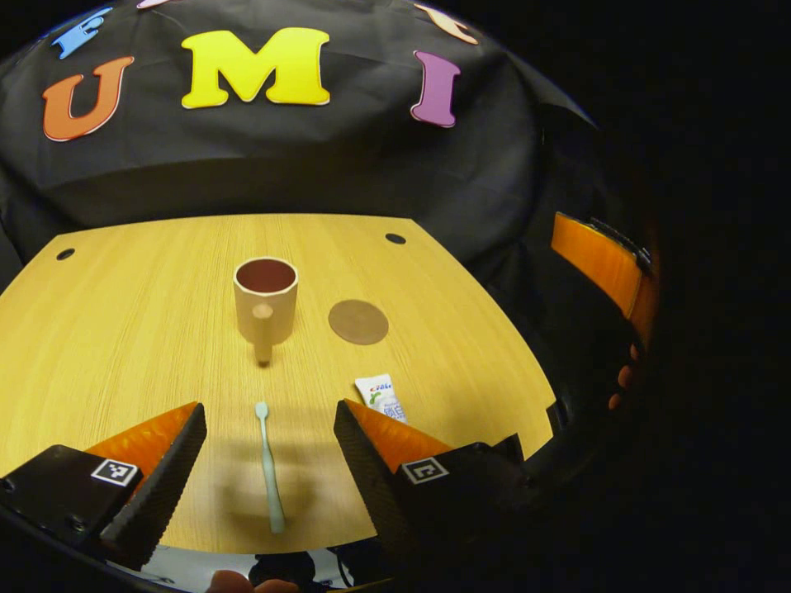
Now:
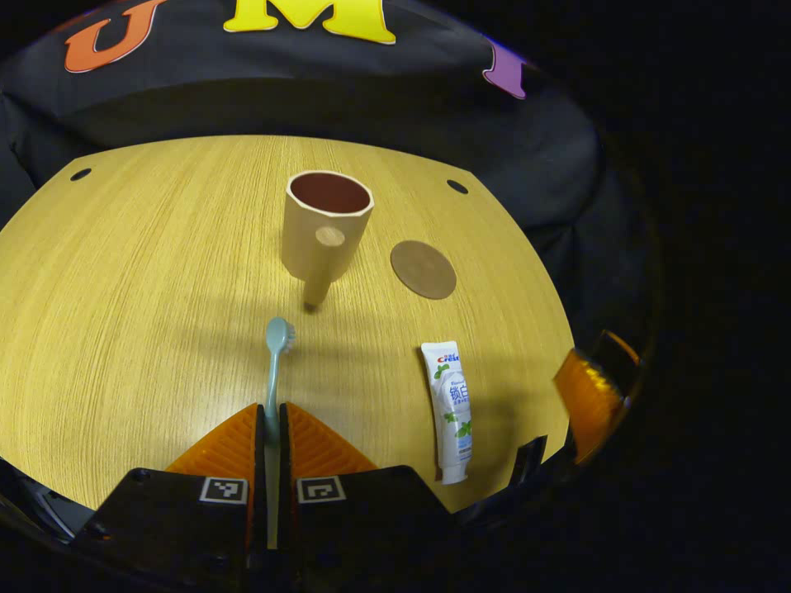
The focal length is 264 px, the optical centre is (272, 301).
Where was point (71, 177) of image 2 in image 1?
[57, 256]
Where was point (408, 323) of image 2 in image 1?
[345, 366]
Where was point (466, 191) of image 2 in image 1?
[403, 241]
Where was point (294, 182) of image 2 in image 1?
[239, 271]
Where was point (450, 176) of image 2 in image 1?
[388, 229]
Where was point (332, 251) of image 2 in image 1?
[266, 322]
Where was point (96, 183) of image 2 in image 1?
[81, 265]
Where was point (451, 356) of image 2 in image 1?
[383, 385]
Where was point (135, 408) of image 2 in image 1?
hidden
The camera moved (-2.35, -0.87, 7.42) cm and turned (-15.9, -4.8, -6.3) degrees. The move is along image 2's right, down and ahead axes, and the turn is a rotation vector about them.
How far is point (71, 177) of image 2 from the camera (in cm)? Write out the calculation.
Match in image 1: (57, 256)
Lens distortion: too large to triangulate
Depth by eye ≈ 39.2 cm
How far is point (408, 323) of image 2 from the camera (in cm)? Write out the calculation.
Match in image 1: (345, 366)
Lens distortion: too large to triangulate
Depth by eye ≈ 22.6 cm
